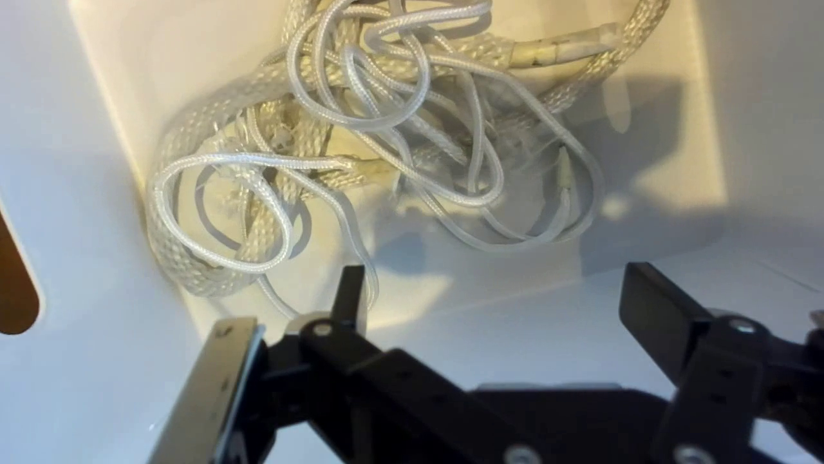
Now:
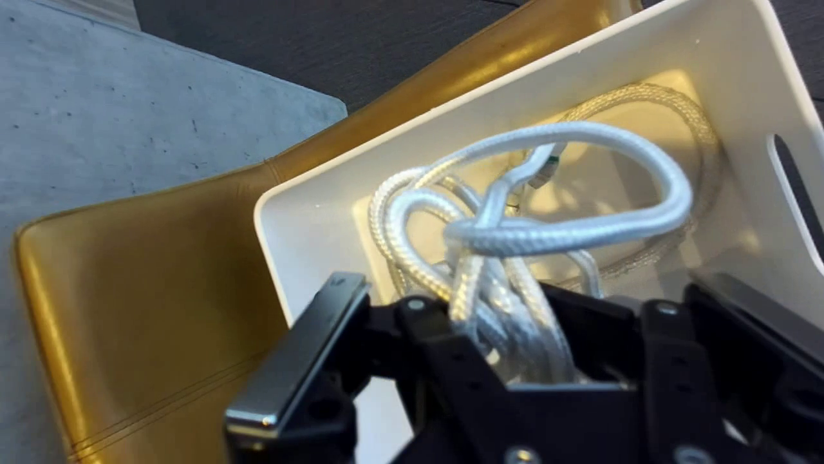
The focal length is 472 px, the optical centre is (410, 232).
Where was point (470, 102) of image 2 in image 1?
out of view
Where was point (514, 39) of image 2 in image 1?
out of view
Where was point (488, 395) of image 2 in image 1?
on the gripper
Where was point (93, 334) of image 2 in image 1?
out of view
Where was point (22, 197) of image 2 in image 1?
out of view
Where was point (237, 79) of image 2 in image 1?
out of view
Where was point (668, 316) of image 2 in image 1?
on the gripper
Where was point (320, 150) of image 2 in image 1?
out of view
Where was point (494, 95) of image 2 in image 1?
out of view
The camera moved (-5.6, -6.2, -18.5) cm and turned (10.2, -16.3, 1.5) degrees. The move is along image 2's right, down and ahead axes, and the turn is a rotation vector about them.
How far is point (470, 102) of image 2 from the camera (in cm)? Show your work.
Same point in image 1: out of view, so can't triangulate
Depth ≈ 32.5 cm
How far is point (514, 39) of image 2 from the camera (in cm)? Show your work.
Same point in image 1: out of view, so can't triangulate
Depth ≈ 45.7 cm
